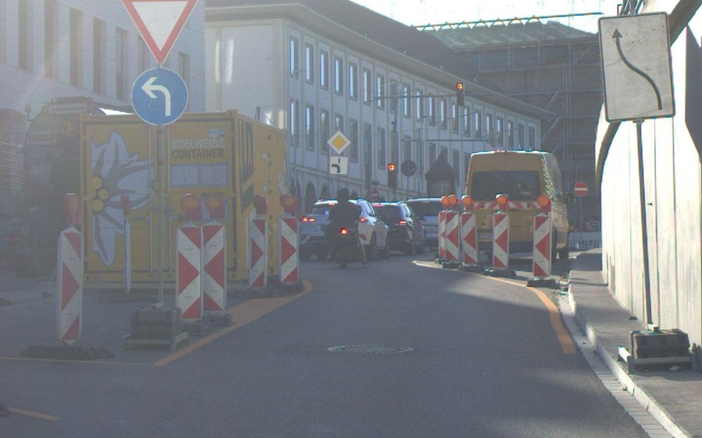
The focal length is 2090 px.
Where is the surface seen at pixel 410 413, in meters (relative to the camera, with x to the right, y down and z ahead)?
(0.42, 1.37, 14.76)

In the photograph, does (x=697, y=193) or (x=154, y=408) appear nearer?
(x=154, y=408)

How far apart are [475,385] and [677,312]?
402cm

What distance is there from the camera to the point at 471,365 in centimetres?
1891

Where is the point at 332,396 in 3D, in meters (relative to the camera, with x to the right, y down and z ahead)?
(-0.15, 1.36, 16.06)

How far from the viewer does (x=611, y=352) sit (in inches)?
807

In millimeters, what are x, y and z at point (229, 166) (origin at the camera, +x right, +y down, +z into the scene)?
(-1862, -792, 31984)

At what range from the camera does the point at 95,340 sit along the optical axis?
21.7 metres

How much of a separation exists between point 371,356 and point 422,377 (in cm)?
226

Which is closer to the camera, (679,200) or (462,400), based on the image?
(462,400)

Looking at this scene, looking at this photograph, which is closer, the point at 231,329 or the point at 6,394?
the point at 6,394

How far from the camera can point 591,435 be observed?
44.1 ft

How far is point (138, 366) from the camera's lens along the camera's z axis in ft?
60.9

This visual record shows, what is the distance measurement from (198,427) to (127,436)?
0.67 metres

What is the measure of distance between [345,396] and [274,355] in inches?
156

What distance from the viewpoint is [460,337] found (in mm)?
22749

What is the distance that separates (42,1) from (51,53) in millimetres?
1675

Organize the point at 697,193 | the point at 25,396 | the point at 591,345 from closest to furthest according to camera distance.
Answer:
the point at 25,396
the point at 697,193
the point at 591,345

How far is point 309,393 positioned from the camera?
1629cm

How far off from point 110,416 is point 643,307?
12493 millimetres

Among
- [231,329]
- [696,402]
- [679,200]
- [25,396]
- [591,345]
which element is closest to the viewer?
[696,402]

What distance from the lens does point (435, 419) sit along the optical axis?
47.5 feet

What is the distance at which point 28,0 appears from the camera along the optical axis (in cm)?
6477
